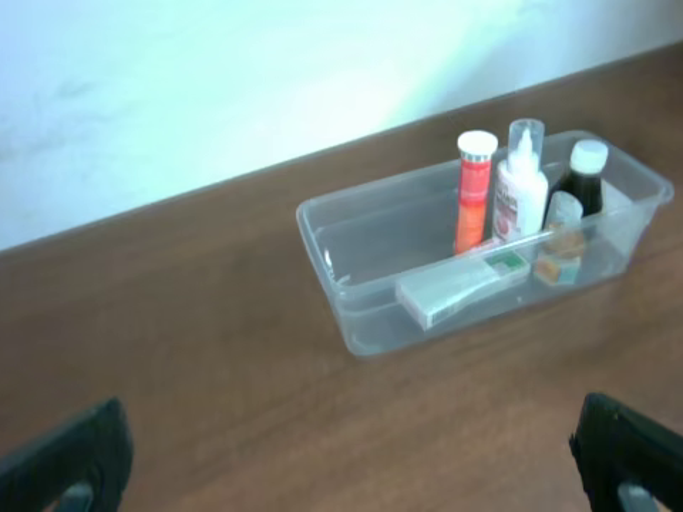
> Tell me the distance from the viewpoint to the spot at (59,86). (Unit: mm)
544 mm.
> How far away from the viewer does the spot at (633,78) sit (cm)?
77.4 cm.
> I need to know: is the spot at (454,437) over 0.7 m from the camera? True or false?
False.
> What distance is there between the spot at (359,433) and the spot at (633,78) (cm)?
77.9 cm.
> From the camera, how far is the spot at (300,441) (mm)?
371 mm.
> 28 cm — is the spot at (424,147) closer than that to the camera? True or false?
False.
